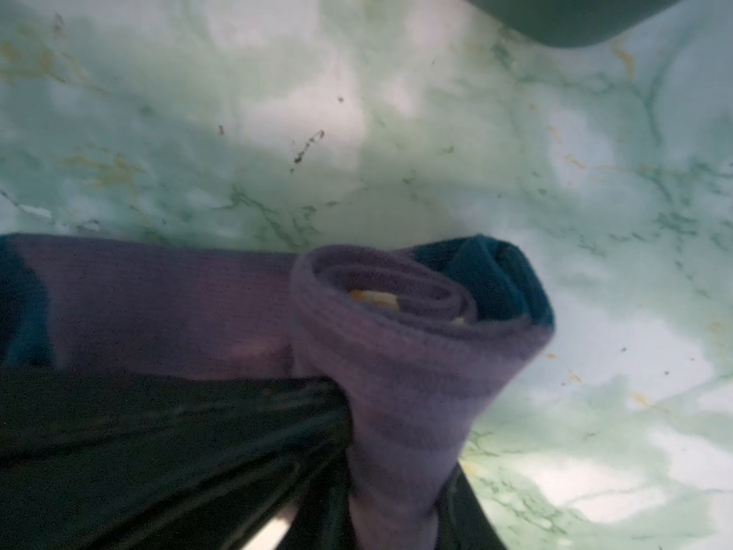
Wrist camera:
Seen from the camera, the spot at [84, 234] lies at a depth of ten centimetres.
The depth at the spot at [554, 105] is eight centimetres.
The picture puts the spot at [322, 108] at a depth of nine centimetres.
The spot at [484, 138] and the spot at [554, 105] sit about two centimetres from each other.
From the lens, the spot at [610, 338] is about ten centimetres away.
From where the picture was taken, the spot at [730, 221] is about nine centimetres away.
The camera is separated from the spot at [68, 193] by ten centimetres.
